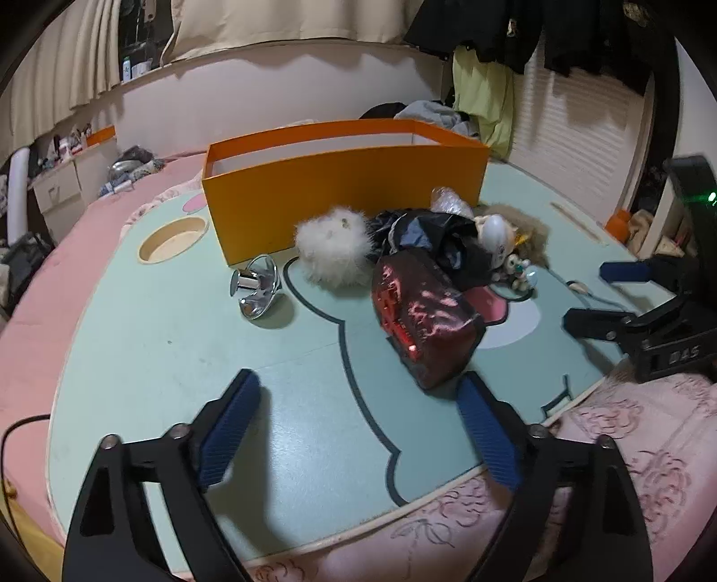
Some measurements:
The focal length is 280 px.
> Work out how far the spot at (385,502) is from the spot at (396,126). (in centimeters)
34.6
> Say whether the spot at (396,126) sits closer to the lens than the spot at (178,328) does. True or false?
False
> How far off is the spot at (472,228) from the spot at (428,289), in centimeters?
5.7
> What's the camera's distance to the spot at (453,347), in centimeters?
9.6
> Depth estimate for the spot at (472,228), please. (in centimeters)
13.8
